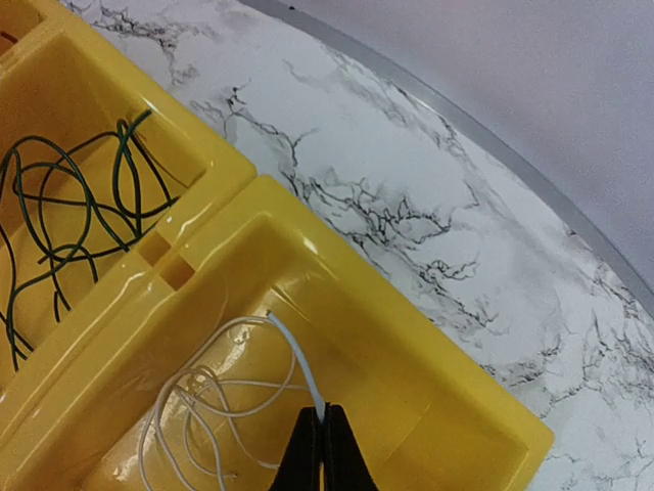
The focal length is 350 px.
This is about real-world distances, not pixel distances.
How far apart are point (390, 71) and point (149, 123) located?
177 mm

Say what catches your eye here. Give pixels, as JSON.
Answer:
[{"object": "thin white wire", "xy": [194, 404]}]

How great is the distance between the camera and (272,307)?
148mm

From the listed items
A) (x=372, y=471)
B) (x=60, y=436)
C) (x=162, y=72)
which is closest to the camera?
(x=60, y=436)

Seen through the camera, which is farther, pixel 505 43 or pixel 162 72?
pixel 162 72

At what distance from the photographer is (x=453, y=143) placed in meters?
0.202

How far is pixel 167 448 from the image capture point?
0.124 meters

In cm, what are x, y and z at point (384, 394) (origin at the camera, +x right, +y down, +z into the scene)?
(3.0, 6.8, 14.7)

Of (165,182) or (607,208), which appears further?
(607,208)

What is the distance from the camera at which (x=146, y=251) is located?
80mm

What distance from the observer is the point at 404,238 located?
0.177 metres

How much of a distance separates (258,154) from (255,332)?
0.300 ft

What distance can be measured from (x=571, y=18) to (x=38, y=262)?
307mm

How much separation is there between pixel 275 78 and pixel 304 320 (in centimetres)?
14.4

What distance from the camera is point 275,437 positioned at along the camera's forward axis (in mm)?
136

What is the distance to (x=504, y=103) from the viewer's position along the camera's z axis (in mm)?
202

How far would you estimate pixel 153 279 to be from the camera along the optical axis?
0.256ft

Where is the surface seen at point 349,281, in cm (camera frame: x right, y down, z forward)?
(0.8, 1.0, 8.6)
